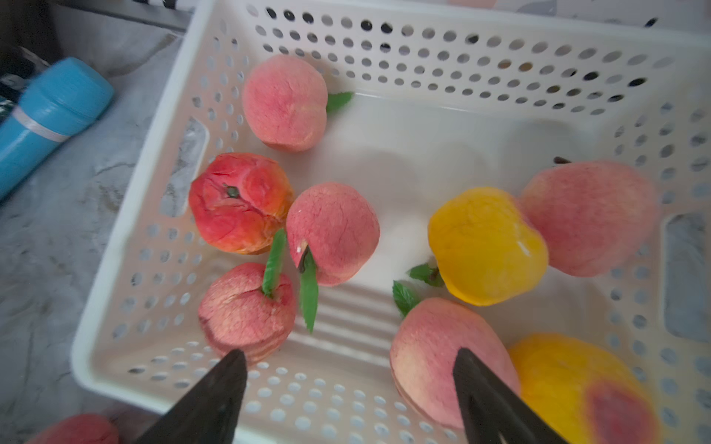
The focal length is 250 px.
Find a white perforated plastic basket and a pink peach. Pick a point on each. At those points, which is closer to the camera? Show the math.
White perforated plastic basket: at (490, 91), depth ≈ 20.4 cm
Pink peach: at (245, 321), depth ≈ 15.8 cm
Compare the depths: 15.8 < 20.4
Closer: pink peach
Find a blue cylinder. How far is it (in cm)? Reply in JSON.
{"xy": [65, 99], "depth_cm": 22.5}
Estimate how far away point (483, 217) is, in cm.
15.2
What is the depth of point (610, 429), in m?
0.125
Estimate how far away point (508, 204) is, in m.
0.153
